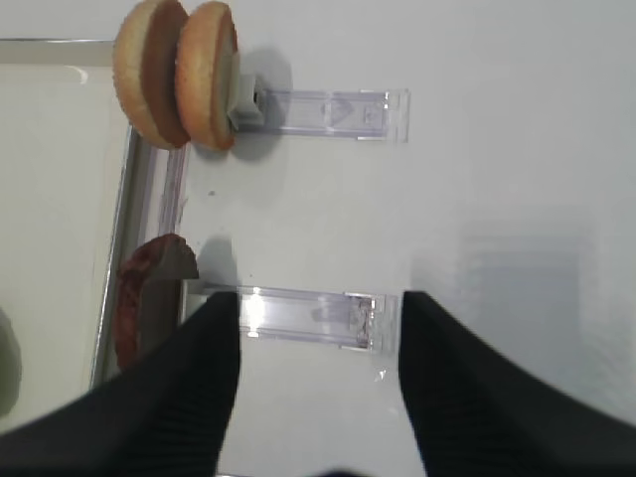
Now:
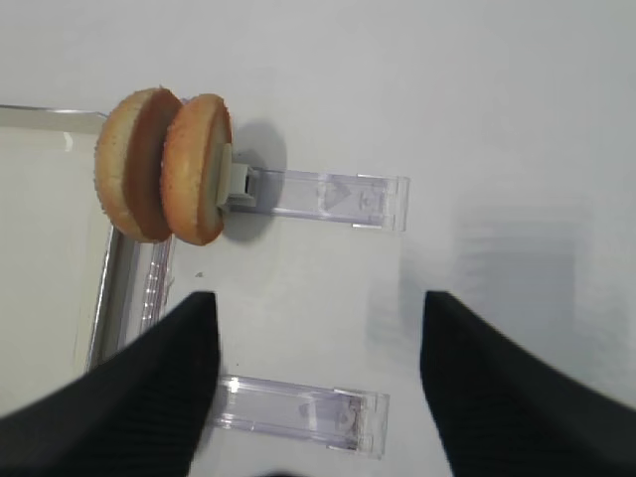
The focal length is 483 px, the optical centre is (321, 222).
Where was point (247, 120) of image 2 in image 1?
[253, 47]
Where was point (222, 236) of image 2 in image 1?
[231, 153]
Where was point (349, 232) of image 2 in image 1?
[354, 145]
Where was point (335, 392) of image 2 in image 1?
[345, 295]
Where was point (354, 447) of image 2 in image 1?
[365, 346]
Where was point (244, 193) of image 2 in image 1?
[253, 104]
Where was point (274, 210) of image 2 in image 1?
[282, 128]
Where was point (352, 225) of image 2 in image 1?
[357, 137]
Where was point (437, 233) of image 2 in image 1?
[439, 141]
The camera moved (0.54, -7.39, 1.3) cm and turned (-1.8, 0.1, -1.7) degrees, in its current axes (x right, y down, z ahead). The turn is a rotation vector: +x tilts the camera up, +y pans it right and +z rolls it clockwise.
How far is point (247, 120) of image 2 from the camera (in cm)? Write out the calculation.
In image 1: (253, 47)
Lens distortion: small
With the camera's turn undone = (253, 47) rotated by (1.8, -0.1, 1.7) degrees = (257, 28)
Parallax in y = 28 - 120 = -92 px
Pixels from centre = 28 - 222 = -194 px
Depth = (focal length × move down - pixels from centre × move ahead) / parallax = (483 × (-7.39) - (-194) × 1.3) / (-92) = (-3569.37 - (-252.2)) / (-92) = -3317.17 / (-92) = 36.1 cm
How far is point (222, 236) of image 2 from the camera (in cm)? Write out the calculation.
In image 1: (231, 153)
Lens distortion: small
With the camera's turn undone = (231, 153) rotated by (1.8, -0.1, 1.7) degrees = (232, 135)
Parallax in y = 135 - 236 = -101 px
Pixels from centre = 135 - 222 = -87 px
Depth = (focal length × move down - pixels from centre × move ahead) / parallax = (483 × (-7.39) - (-87) × 1.3) / (-101) = (-3569.37 - (-113.1)) / (-101) = -3456.27 / (-101) = 34.2 cm
